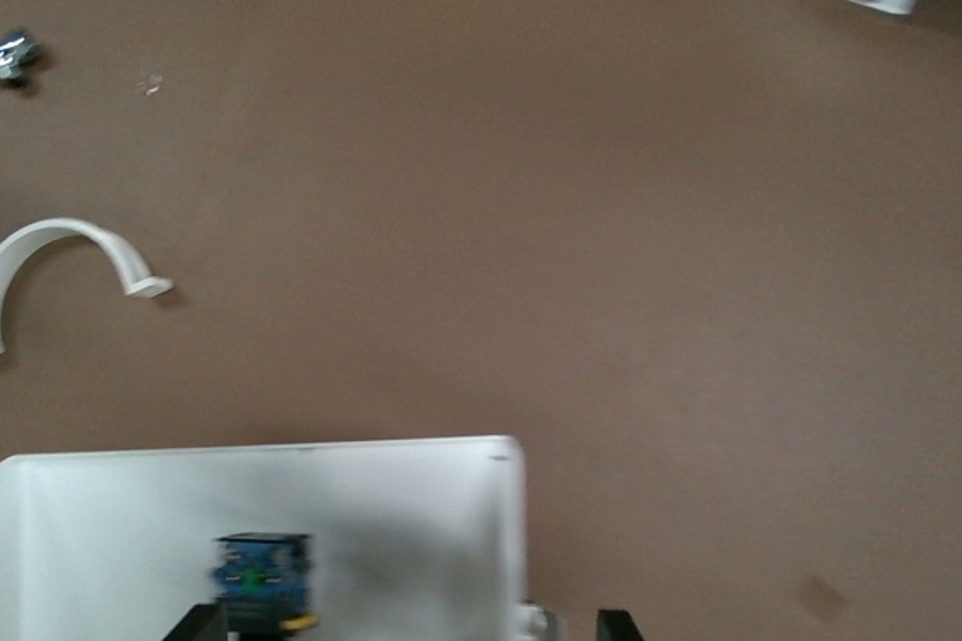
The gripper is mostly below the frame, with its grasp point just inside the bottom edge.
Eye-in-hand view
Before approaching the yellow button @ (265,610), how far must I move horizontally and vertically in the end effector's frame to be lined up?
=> Left: 2.9 inches and down: 1.9 inches
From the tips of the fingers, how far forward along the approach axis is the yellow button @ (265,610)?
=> ~4.2 inches
